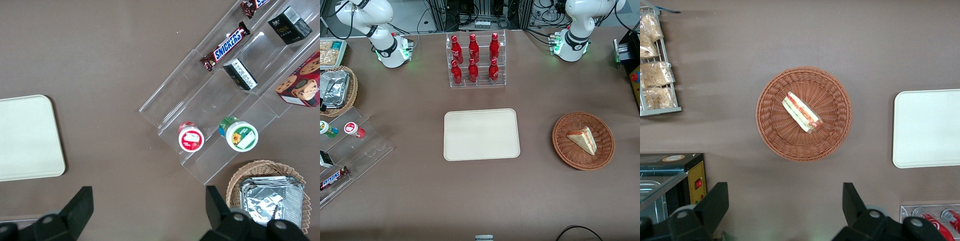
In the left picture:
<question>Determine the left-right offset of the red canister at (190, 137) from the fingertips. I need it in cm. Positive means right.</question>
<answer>+6.8</answer>
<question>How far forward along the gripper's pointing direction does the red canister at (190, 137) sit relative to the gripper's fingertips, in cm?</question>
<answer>26.1</answer>
